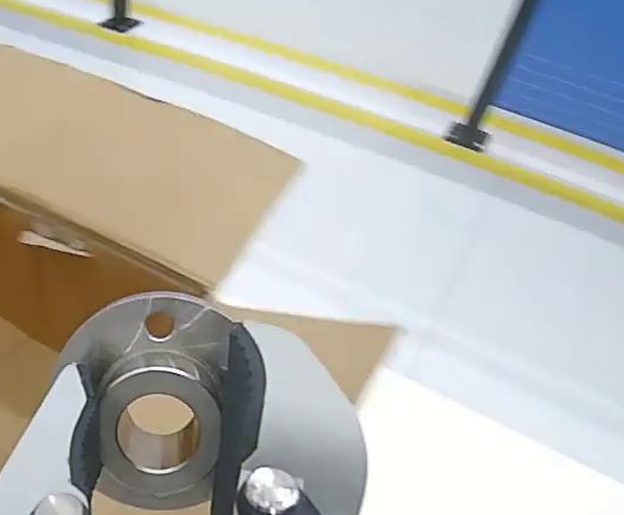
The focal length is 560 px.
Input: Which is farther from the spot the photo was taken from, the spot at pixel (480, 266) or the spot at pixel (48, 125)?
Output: spot at pixel (480, 266)
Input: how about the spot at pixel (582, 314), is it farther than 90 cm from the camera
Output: Yes
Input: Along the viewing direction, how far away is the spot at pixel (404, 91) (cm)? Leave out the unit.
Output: 223.4
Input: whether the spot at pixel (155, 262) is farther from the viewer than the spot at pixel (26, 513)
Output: Yes
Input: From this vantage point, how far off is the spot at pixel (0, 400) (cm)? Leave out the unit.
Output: 42.0
